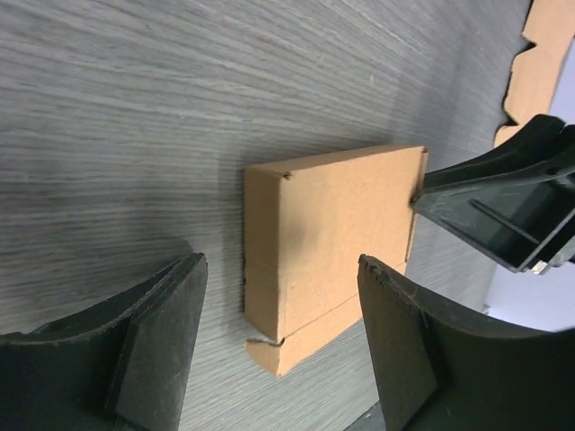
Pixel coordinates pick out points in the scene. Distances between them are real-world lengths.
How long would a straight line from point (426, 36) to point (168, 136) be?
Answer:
20.1 cm.
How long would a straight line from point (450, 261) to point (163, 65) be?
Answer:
41.1 cm.
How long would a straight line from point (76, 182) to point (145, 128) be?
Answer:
2.8 cm.
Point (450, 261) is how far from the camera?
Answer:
43.4 cm.
